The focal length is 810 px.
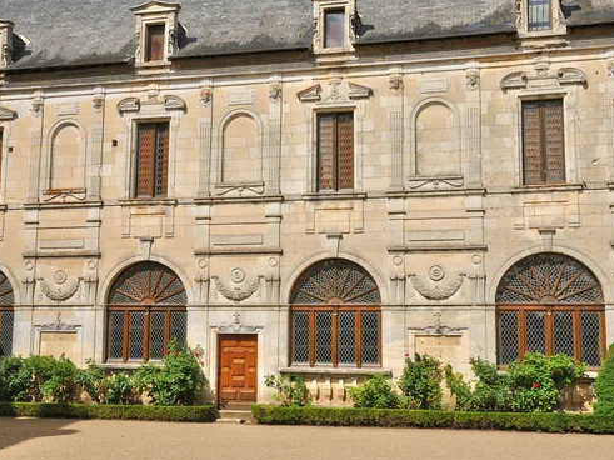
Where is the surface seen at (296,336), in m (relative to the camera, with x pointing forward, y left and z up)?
(17.17, 0.21, -2.28)

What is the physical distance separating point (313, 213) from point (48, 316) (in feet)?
21.3

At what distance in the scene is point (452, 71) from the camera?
1713 cm

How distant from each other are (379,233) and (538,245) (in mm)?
3196

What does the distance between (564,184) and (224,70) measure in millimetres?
7740

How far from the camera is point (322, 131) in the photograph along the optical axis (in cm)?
1774

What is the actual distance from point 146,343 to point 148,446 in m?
5.25

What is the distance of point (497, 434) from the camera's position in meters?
14.3

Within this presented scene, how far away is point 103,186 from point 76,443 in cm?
699

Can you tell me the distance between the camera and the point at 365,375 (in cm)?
1644

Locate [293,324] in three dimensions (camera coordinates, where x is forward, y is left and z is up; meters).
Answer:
(17.21, 0.29, -2.02)

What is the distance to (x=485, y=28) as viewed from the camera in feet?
56.1

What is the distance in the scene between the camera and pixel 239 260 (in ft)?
57.3

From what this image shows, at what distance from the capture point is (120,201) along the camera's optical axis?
59.4 feet

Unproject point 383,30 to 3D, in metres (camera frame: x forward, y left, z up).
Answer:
(17.89, -1.69, 4.42)

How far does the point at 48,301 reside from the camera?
18.1 metres

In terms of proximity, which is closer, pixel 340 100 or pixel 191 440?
pixel 191 440

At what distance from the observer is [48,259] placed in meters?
18.3

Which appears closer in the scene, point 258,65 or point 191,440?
point 191,440

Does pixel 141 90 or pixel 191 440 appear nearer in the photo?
pixel 191 440

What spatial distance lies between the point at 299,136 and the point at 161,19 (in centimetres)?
439
